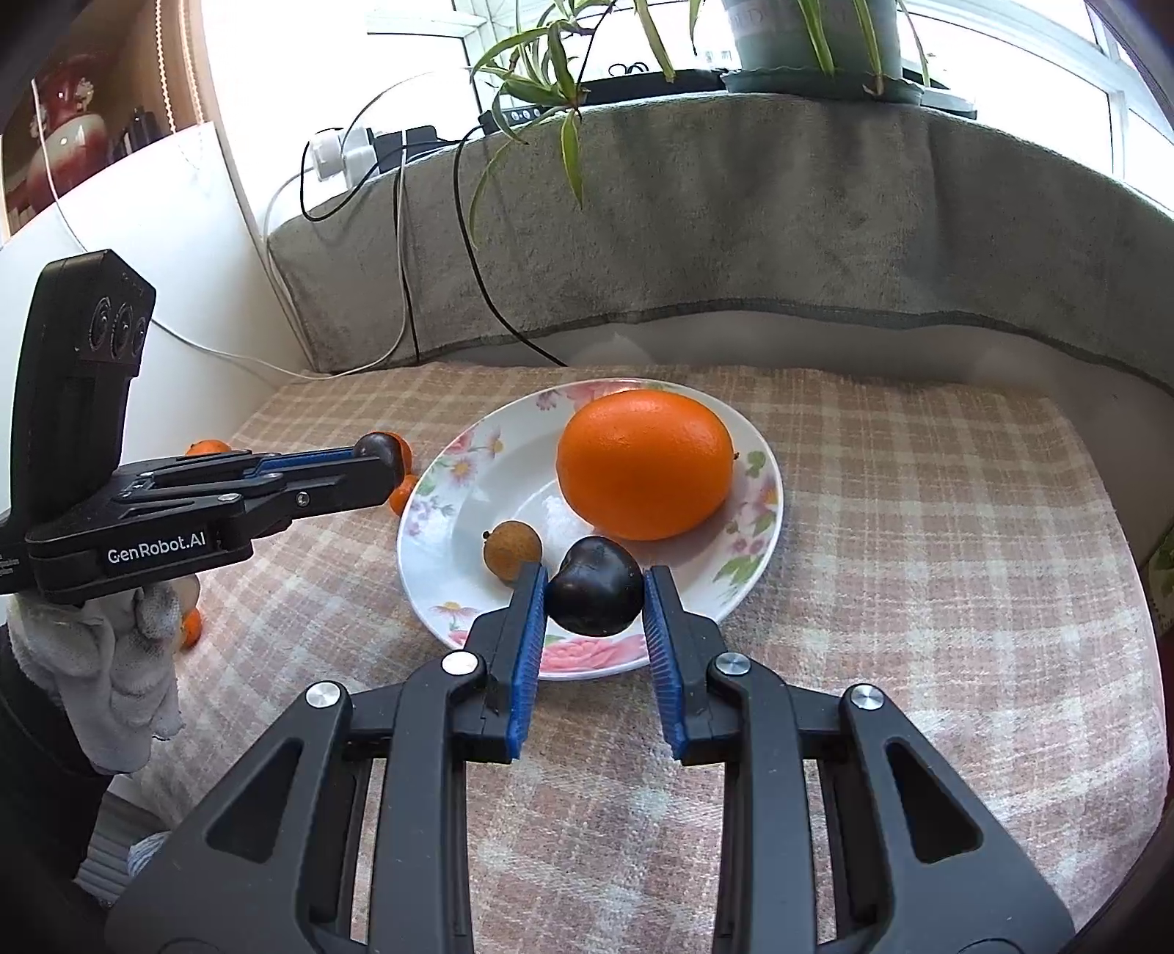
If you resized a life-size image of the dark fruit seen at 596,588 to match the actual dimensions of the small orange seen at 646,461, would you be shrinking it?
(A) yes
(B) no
B
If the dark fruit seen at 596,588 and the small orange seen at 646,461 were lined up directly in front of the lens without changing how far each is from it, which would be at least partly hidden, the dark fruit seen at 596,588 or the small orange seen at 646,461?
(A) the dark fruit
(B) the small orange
B
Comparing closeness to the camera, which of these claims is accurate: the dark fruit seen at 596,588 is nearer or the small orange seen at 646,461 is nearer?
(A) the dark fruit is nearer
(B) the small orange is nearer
A
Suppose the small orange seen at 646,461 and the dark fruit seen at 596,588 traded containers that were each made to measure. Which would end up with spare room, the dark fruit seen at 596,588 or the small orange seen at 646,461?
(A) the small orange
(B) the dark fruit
B
